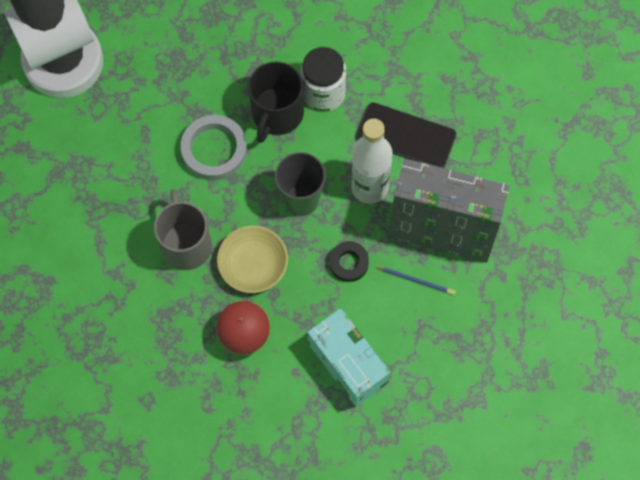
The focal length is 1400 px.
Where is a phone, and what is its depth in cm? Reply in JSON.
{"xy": [412, 135], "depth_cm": 227.0}
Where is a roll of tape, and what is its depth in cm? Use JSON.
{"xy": [343, 251], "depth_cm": 219.5}
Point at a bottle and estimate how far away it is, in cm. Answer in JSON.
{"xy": [371, 164], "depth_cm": 209.8}
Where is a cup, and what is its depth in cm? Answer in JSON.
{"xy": [300, 182], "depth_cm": 224.0}
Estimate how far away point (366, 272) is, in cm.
220.3
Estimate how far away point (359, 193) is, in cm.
221.5
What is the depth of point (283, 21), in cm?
234.9
